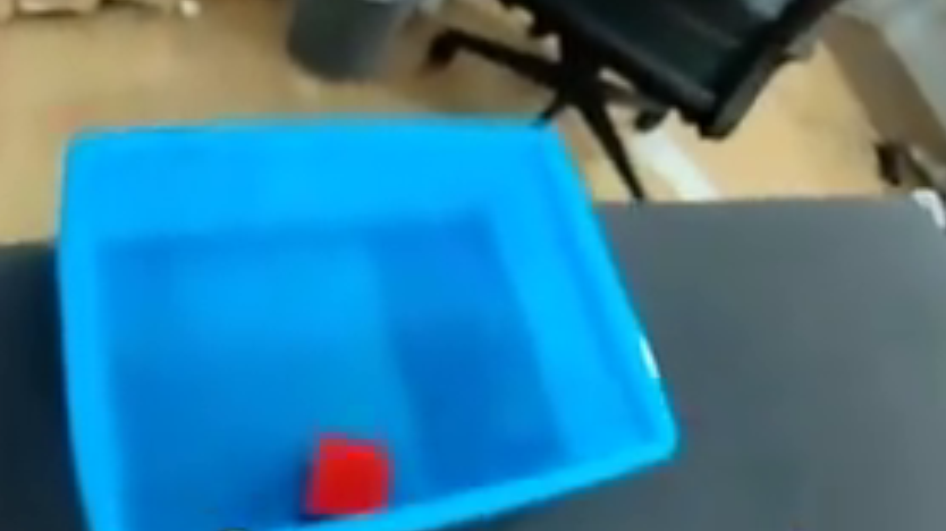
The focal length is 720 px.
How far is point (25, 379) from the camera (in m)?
0.251
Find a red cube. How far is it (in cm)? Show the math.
Position in the image: (352, 478)
Edges: (307, 476), (393, 476)
Apparent size = 393 - 307 = 86 px
True size ~ 3.4 cm
Depth = focal length * true size / apparent size = 720 * 3.4 / 86 = 28.5 cm
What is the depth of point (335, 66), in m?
1.305
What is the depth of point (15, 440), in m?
0.238
